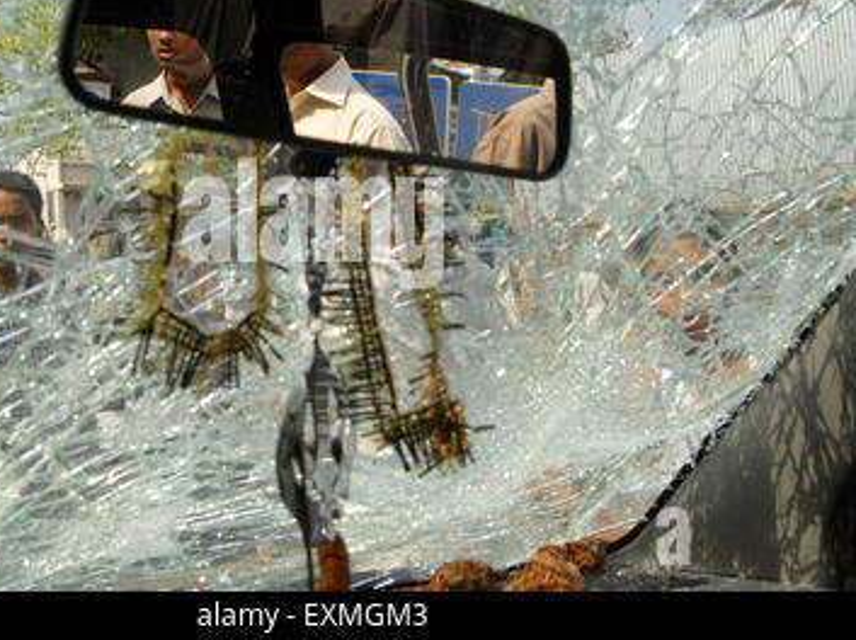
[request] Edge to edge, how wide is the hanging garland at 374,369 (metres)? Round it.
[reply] 0.06 metres.
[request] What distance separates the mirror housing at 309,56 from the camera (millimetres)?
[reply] 519 millimetres.
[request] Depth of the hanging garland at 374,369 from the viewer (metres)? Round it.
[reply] 0.56 metres.
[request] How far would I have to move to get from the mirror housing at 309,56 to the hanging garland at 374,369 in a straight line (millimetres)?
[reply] 157 millimetres.
